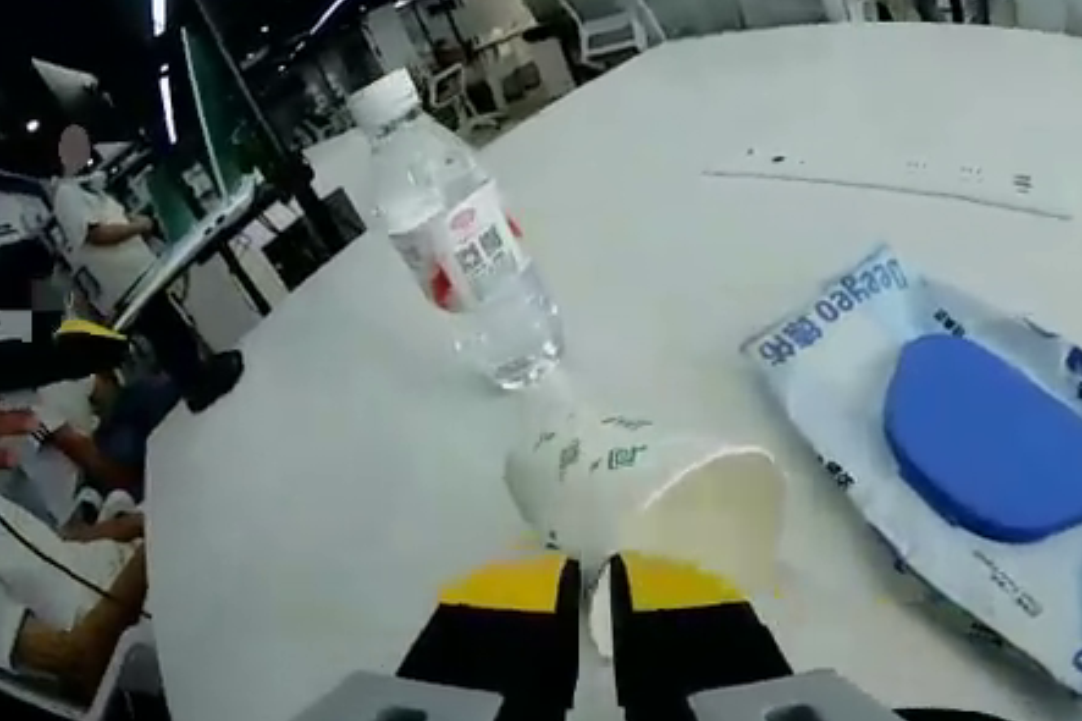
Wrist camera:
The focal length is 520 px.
Does the bottle have a width larger than 0.12 metres? (Y/N)
Answer: N
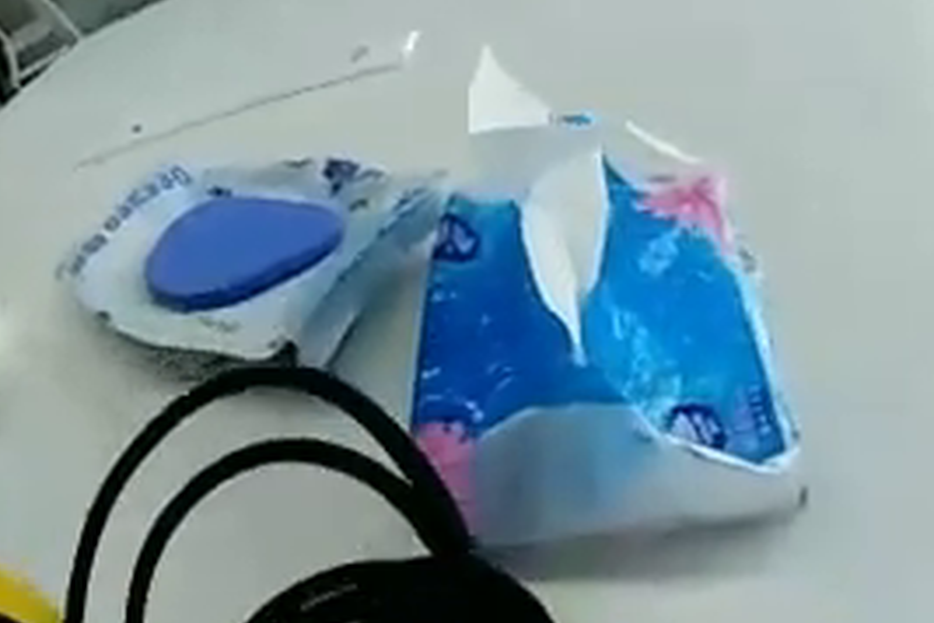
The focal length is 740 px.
Does the wet-wipe pack seen at [596, 386] have a width larger than 0.26 metres? (Y/N)
Answer: N
